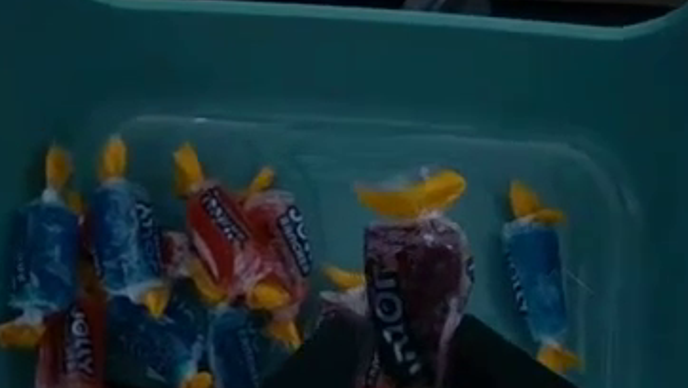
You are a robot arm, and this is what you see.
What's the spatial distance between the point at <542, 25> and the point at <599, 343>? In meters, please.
0.094
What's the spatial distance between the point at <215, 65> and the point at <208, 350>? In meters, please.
0.079
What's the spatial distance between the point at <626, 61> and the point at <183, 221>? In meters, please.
0.125
